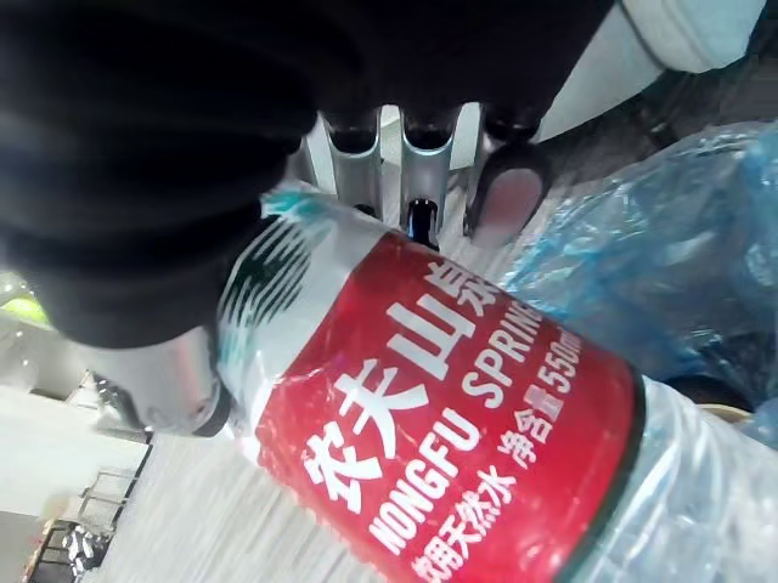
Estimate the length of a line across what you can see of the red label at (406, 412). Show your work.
True size ≈ 5.7 cm
Endpoints: (302, 351), (592, 520)
Size in pixels = √((592 − 302)² + (520 − 351)²) = 336 px
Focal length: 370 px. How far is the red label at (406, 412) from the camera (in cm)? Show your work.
Distance = focal length × true size / size in pixels = 370 × 5.7 / 336 = 6.3 cm
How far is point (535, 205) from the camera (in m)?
0.101
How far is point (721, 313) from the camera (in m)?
0.248
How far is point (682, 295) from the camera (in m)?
0.248
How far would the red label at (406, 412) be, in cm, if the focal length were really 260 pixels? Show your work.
Distance = focal length × true size / size in pixels = 260 × 5.7 / 336 = 4.4 cm
